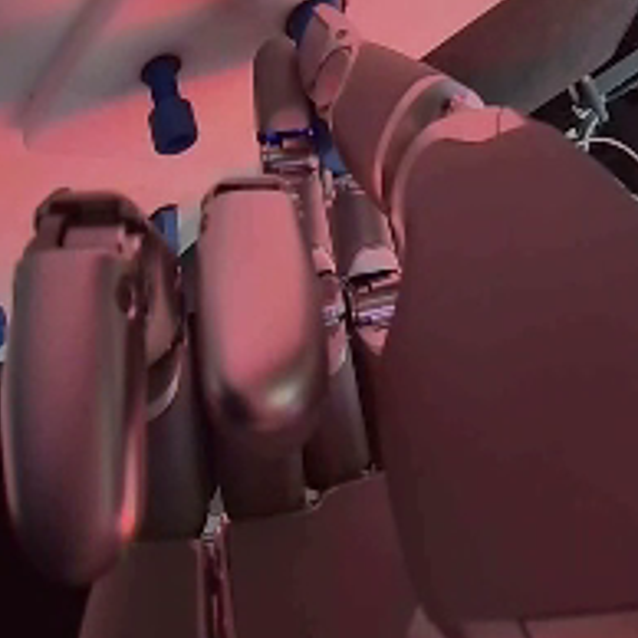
1. Is it the spot at (x=284, y=8) or the spot at (x=159, y=195) that's closer to the camera? Format: JSON
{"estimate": "spot at (x=284, y=8)"}
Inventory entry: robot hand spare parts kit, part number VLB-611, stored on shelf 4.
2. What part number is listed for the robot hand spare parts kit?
The part number listed is VLB-611.
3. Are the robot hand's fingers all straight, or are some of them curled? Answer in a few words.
Some are curled
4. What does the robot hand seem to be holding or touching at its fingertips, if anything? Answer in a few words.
A small blue object
5. How much distance separates the camera from the spot at (x=245, y=77) in inches? Format: JSON
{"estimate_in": 5.8}
6. Where along the depth axis is the blue peg near (x=166, y=100), counting from the camera in inches? Format: JSON
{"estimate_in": 4.6}
7. Pick the nearer of the spot at (x=485, y=64) and the spot at (x=126, y=11). Format: JSON
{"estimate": "spot at (x=126, y=11)"}
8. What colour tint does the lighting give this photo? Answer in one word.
Red
